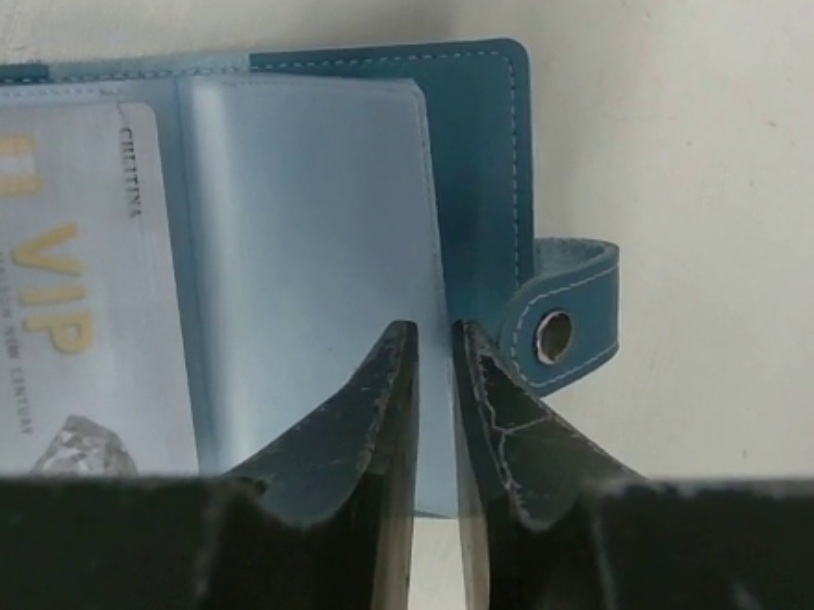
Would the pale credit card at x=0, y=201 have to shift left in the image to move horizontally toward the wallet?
no
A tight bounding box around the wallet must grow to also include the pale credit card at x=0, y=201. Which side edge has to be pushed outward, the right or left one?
left
